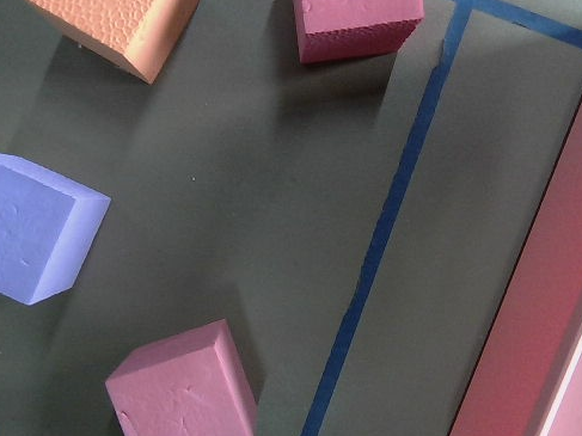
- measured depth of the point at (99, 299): 0.334 m
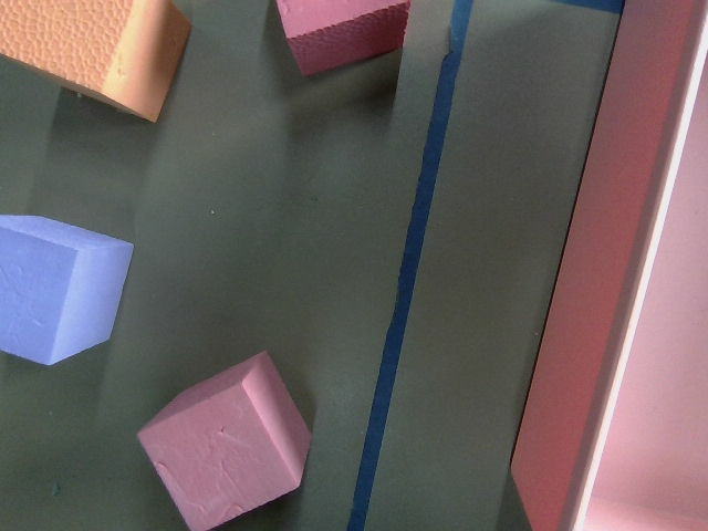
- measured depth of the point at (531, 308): 0.297 m
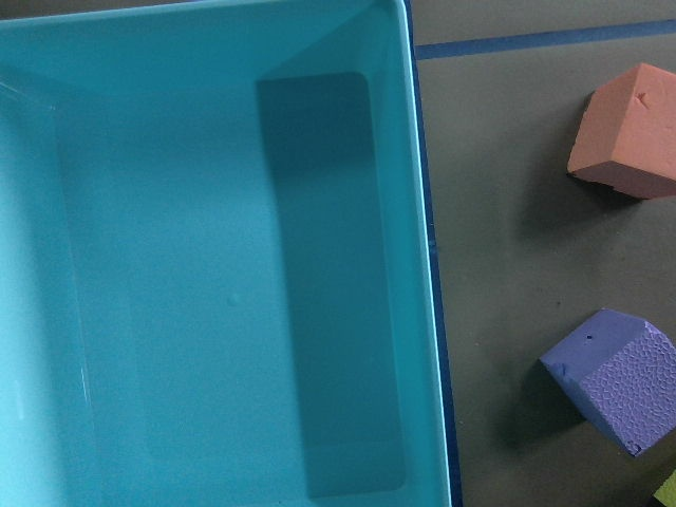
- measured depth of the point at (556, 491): 0.361 m
